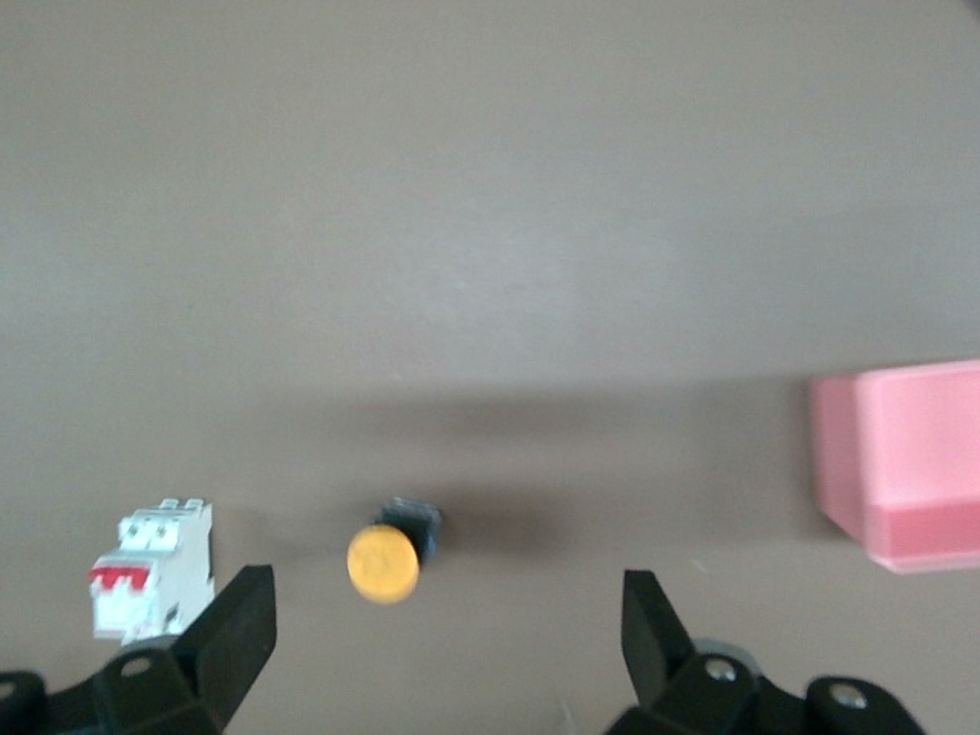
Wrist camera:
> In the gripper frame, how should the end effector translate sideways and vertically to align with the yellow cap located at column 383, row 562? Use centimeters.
left 4.7 / down 6.1
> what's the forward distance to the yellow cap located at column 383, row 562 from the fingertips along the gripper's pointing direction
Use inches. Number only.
5.8
